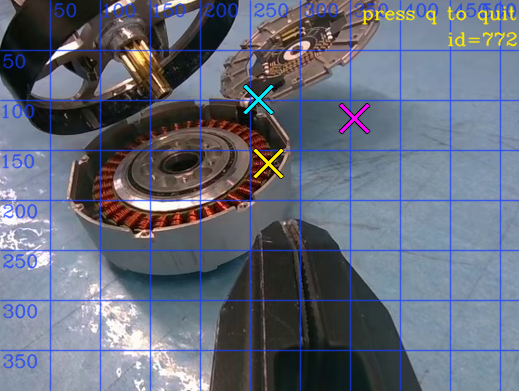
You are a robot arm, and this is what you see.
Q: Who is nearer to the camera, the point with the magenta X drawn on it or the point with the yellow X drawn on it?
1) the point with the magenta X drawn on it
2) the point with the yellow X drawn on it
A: 2)
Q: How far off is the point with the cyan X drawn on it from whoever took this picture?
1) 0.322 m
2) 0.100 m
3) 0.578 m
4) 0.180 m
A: 4)
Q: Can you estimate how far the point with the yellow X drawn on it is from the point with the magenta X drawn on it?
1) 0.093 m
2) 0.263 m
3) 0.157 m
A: 1)
